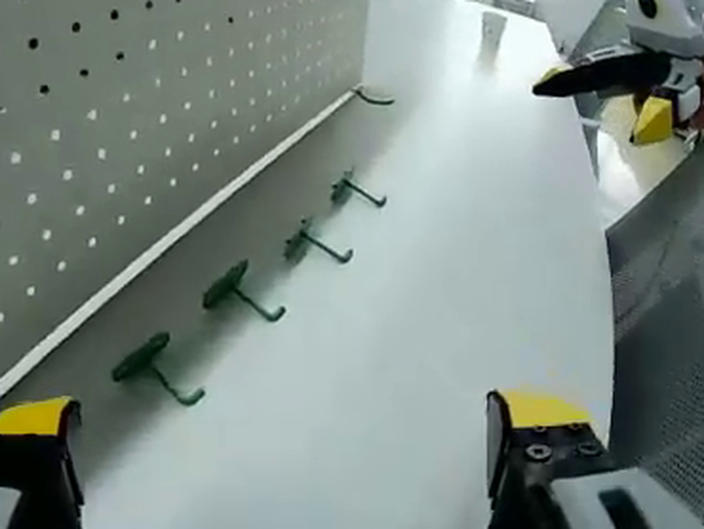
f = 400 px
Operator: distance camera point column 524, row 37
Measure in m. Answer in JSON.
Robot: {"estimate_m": 1.095}
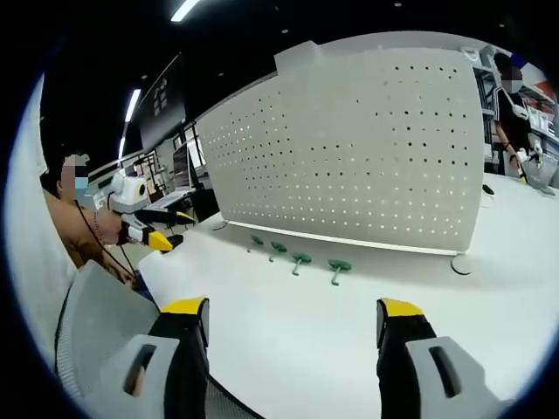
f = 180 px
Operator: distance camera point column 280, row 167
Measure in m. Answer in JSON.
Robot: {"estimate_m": 0.399}
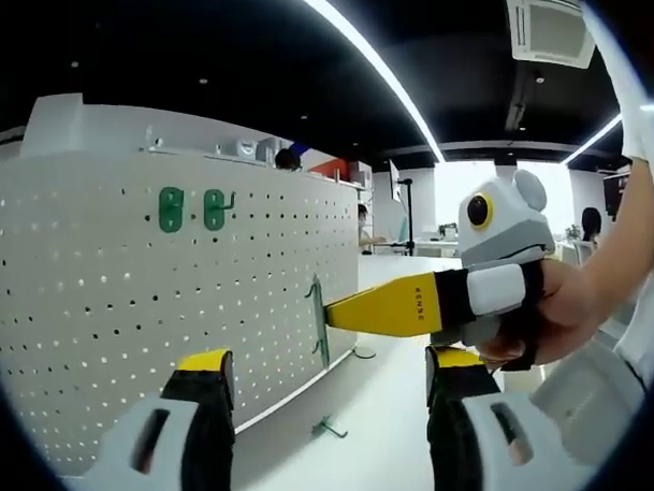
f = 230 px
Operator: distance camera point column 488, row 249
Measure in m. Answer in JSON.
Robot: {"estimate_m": 0.134}
